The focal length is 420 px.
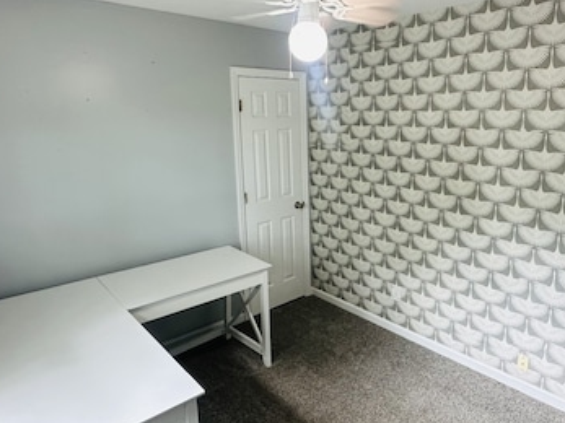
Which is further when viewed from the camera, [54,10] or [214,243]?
[214,243]

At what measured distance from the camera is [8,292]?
101 inches

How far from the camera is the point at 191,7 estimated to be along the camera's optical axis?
2.68 meters

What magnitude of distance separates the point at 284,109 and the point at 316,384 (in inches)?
82.8

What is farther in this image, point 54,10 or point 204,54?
point 204,54

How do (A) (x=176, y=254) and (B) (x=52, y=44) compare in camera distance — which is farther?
(A) (x=176, y=254)

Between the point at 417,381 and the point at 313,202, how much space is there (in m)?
1.73

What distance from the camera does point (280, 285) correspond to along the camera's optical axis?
378 centimetres

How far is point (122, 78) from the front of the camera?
8.90 feet

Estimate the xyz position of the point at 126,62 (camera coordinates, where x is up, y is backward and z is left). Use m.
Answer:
(0.93, -2.70, 0.93)

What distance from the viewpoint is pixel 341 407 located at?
98.5 inches

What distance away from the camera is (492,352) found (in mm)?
2586

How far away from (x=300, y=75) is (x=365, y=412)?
8.43ft

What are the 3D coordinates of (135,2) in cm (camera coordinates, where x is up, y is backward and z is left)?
(126, -260, 84)

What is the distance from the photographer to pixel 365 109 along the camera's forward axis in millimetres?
3094

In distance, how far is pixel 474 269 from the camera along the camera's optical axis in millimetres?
2587

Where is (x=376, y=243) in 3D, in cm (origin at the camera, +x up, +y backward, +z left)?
(-25, -325, -77)

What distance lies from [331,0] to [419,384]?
2.32 metres

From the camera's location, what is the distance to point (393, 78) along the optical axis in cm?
285

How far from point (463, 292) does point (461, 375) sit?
553 mm

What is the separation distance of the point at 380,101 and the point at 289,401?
6.93ft
